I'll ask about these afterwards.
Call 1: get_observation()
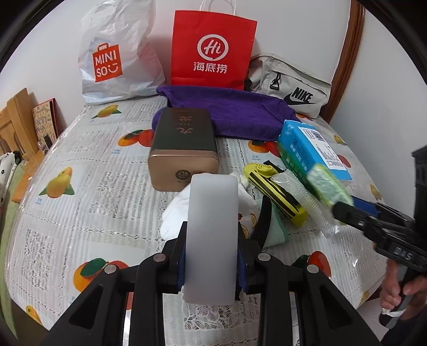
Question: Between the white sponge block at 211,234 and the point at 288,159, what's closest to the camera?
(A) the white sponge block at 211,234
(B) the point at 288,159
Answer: (A)

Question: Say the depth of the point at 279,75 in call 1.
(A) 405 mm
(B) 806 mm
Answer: (A)

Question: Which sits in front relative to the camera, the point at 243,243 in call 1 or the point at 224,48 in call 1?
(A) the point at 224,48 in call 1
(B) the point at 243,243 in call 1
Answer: (B)

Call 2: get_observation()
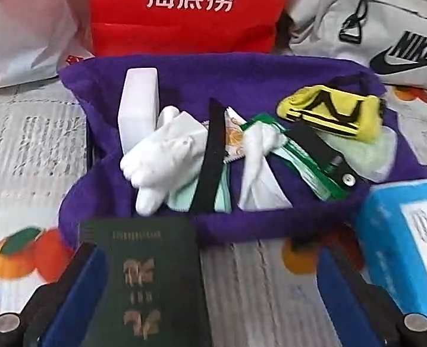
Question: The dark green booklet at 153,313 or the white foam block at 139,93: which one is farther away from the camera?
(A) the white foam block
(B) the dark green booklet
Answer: (A)

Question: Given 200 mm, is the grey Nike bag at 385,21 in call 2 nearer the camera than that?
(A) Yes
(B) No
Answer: (B)

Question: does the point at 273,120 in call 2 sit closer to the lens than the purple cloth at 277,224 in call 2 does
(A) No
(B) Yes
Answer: (A)

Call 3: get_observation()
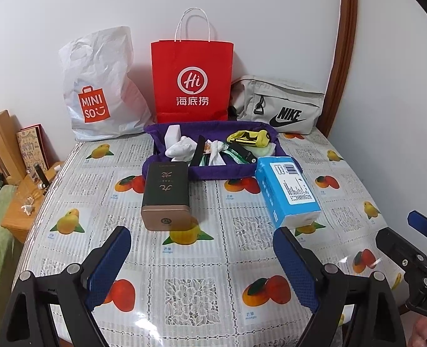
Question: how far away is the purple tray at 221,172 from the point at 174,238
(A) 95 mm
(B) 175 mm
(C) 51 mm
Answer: (B)

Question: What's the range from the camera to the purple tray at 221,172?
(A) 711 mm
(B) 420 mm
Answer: (B)

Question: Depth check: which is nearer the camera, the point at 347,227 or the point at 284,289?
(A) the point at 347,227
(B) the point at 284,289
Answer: (B)

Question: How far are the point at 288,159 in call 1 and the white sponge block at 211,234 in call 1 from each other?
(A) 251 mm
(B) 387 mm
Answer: (A)

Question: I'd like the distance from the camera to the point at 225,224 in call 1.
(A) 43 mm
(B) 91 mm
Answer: (B)

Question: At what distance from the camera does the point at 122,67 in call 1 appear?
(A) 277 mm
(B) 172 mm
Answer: (A)

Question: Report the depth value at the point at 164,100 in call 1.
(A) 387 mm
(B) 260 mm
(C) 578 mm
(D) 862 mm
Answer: (A)

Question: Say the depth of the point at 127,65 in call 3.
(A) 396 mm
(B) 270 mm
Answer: (A)

